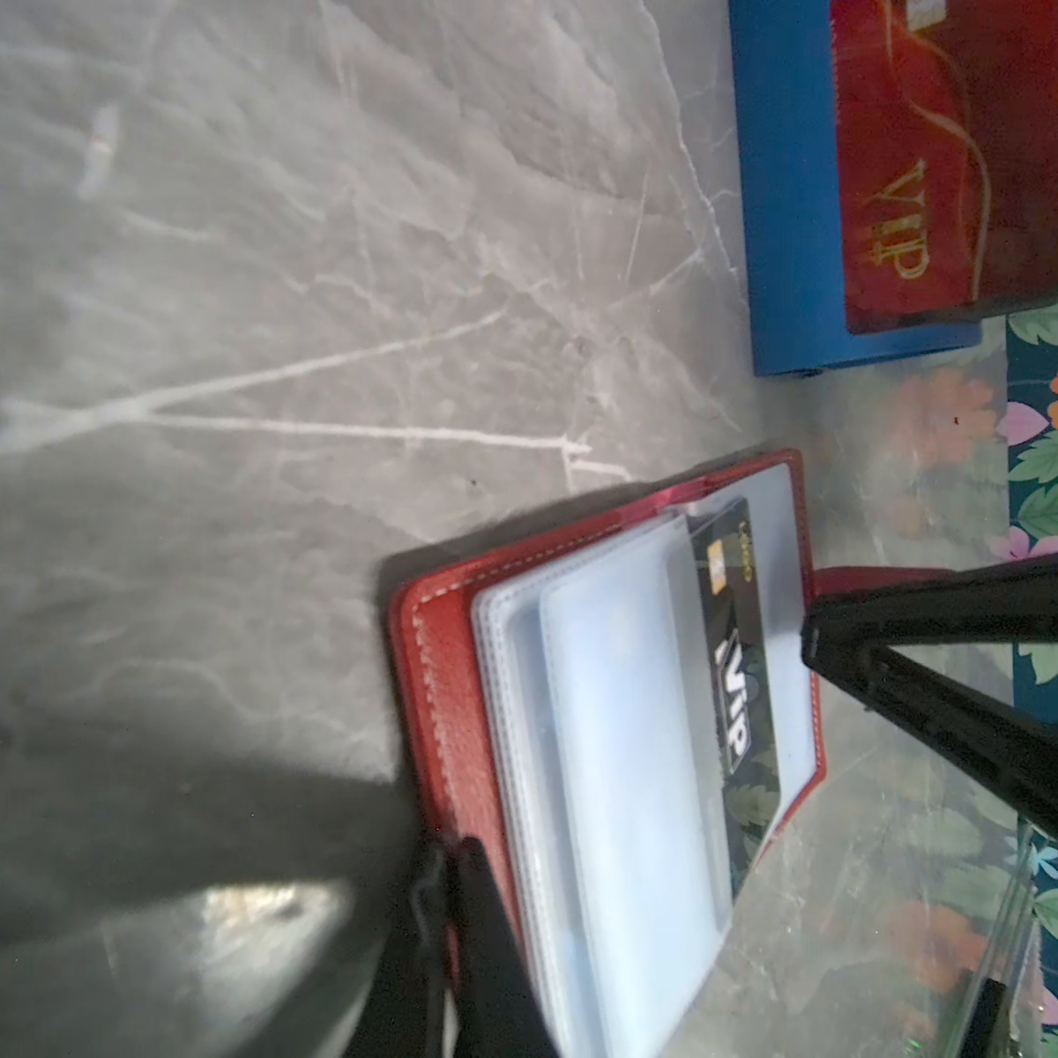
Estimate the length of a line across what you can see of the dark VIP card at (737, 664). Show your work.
Real size ≈ 8.1 cm
Edges: (720, 513), (759, 849)
Size in pixels = √((759 - 720)² + (849 - 513)²) = 338 px
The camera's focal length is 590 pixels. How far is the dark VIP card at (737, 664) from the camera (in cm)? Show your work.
Depth = focal length · real size / size in pixels = 590 · 8.1 / 338 = 14.1 cm
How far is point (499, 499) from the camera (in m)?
0.103
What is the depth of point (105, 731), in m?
0.065
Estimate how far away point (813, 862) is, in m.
0.199
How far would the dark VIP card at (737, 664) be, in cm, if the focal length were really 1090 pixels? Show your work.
Depth = focal length · real size / size in pixels = 1090 · 8.1 / 338 = 26.1 cm
